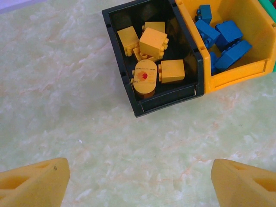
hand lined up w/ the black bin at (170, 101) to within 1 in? No
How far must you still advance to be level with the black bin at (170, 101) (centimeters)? 17.7
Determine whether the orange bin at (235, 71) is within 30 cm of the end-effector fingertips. Yes
